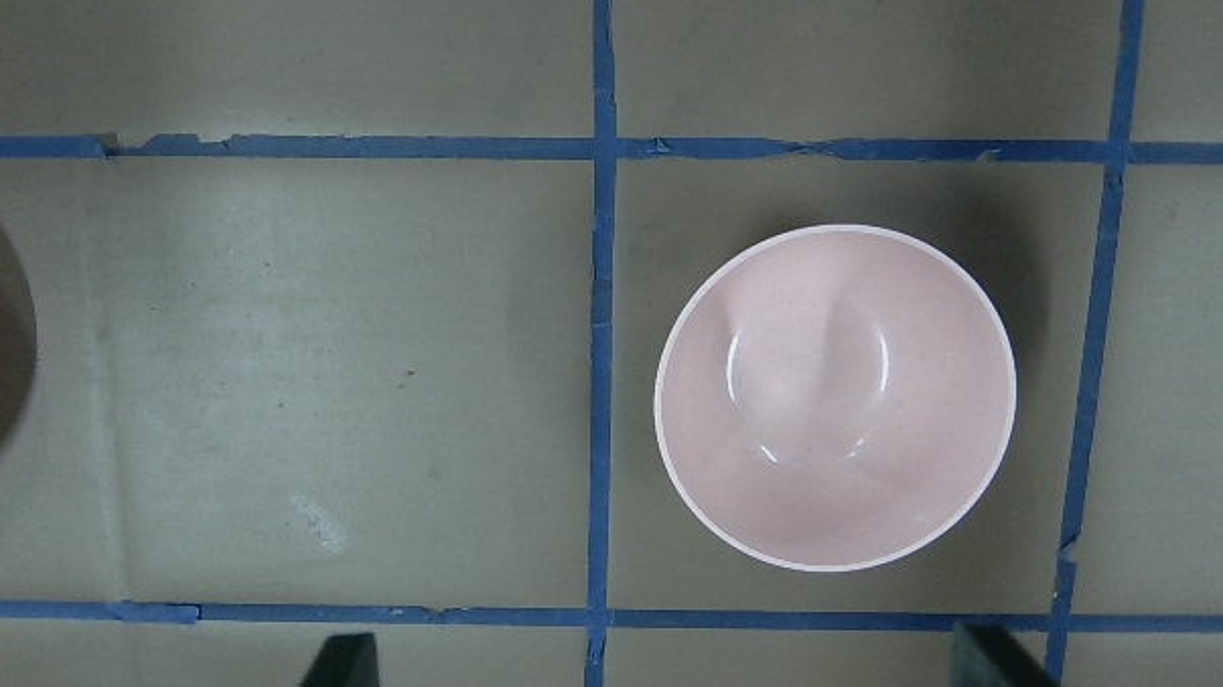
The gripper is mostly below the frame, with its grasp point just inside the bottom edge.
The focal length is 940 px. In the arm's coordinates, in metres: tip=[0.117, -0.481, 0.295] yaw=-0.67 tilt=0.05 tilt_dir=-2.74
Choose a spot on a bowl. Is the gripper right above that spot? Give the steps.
Bowl: pixel (838, 373)
Where the gripper would land: (629, 347)
Offset right in the picture ~ 0.100 m
Offset up in the picture ~ -0.014 m
Picture right, in the arm's axes = (cos(yaw), sin(yaw)) = (cos(-0.67), sin(-0.67)) = (0.784, -0.621)
Picture up, in the arm's axes = (-sin(yaw), cos(yaw)) = (0.621, 0.784)
Move = offset right * picture right + offset up * picture up = 0.100 * (0.784, -0.621) + (-0.014) * (0.621, 0.784) = (0.070, -0.073) m
Goal = tip + move = (0.117, -0.481) + (0.070, -0.073) = (0.187, -0.554) m
Distance to move = sqrt(0.070**2 + (-0.073)**2) = 0.101 m
Lined up (within 0.02 m)? 0.101 >= 0.02, so no
